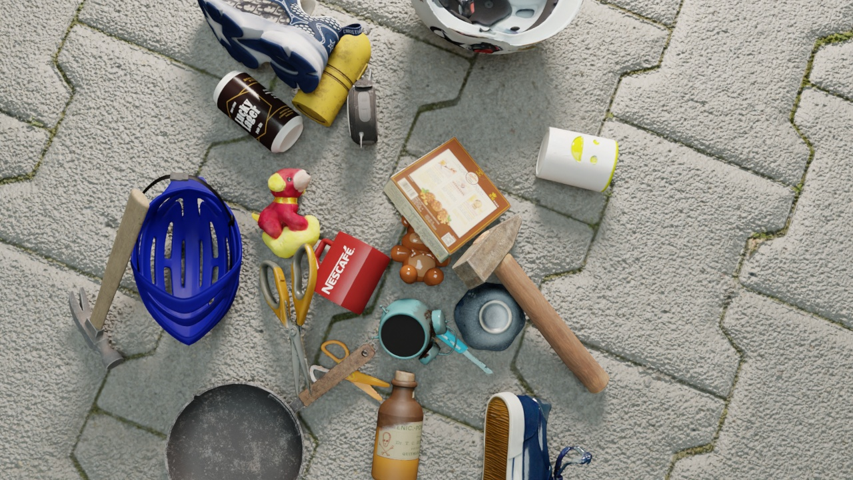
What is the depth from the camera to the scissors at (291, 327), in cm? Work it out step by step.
Opposite edges: (300, 246), (299, 392)
Physical size across the line of sight: about 21.6 cm
Size in pixels = sqrt((300 - 299)^2 + (392 - 246)^2) = 146 px
Focal length: about 610 px
Depth = focal length * physical size / size in pixels = 610 * 21.6 / 146 = 90.2 cm
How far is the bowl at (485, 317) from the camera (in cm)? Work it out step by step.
Opposite edges: (453, 316), (525, 316)
Physical size across the line of sight: about 10.9 cm
Size in pixels = 525 - 453 = 72 px
Depth = focal length * physical size / size in pixels = 610 * 10.9 / 72 = 92.3 cm
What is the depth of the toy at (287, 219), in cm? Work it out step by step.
Opposite edges: (285, 168), (285, 258)
Physical size across the line of sight: about 13.8 cm
Size in pixels = 258 - 168 = 90 px
Depth = focal length * physical size / size in pixels = 610 * 13.8 / 90 = 93.5 cm
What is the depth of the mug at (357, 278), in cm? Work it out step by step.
Opposite edges: (314, 251), (377, 284)
Physical size across the line of sight: about 10.7 cm
Size in pixels = sqrt((377 - 314)^2 + (284 - 251)^2) = 71 px
Depth = focal length * physical size / size in pixels = 610 * 10.7 / 71 = 91.9 cm
